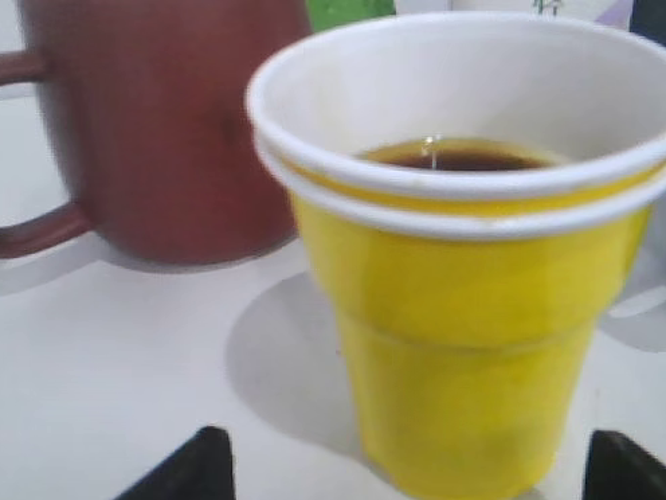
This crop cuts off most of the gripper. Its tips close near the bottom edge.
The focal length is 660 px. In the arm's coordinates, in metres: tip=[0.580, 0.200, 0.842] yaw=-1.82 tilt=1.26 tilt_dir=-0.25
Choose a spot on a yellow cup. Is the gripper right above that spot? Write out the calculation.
Yellow cup: pixel (477, 309)
Spot straight below the gripper: (404, 495)
Error right in the picture ≈ 0.010 m
Error up in the picture ≈ 0.001 m
Picture right, in the arm's axes = (cos(yaw), sin(yaw)) = (cos(-1.82), sin(-1.82)) = (-0.247, -0.969)
Picture up, in the arm's axes = (-sin(yaw), cos(yaw)) = (0.969, -0.247)
Move = error right * picture right + error up * picture up = 0.010 * (-0.247, -0.969) + 0.001 * (0.969, -0.247) = (-0.002, -0.010) m
Goal = tip + move = (0.580, 0.200) + (-0.002, -0.010) = (0.578, 0.190) m
Distance to move = sqrt((-0.002)^2 + (-0.010)^2) = 0.010 m
Lined up (within 0.02 m)? 0.010 < 0.02, so yes
